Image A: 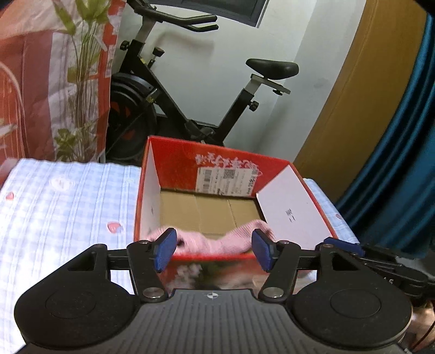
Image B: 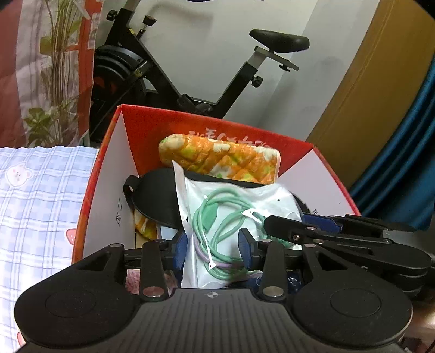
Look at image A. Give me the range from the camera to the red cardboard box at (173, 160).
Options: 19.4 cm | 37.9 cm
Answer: 37.9 cm
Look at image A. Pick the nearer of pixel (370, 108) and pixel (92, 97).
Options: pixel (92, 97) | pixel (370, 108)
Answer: pixel (370, 108)
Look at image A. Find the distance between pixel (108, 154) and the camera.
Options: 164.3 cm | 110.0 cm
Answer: 110.0 cm
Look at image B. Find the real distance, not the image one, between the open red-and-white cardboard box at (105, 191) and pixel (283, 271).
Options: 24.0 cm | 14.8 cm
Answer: 14.8 cm
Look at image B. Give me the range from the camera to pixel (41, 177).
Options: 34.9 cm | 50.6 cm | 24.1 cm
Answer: 24.1 cm
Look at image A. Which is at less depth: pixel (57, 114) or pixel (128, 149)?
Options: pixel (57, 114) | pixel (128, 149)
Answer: pixel (57, 114)
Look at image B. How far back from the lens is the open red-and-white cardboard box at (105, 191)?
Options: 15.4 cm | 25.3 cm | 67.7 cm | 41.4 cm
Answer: 15.4 cm
